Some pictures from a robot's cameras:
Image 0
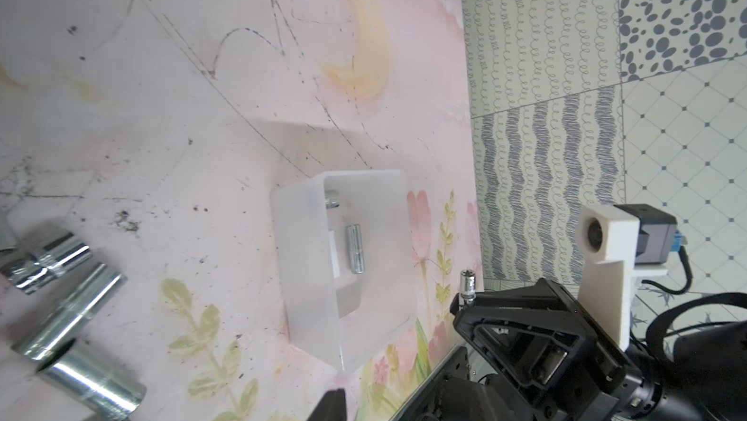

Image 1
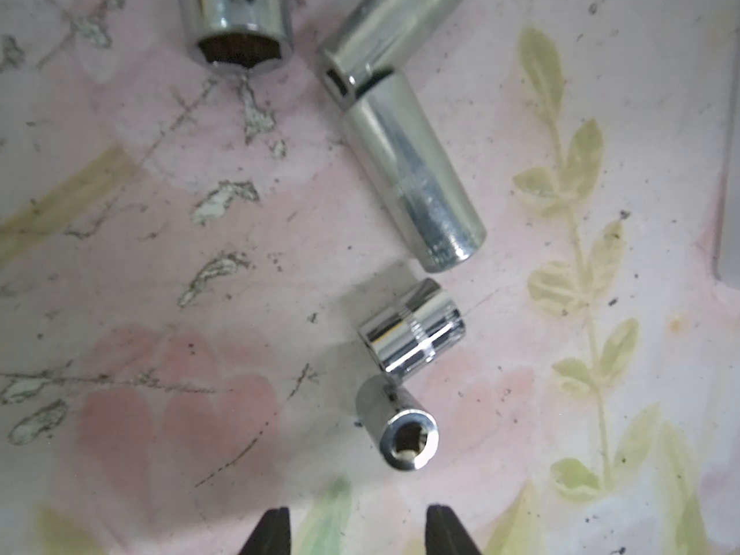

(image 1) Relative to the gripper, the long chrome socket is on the left.
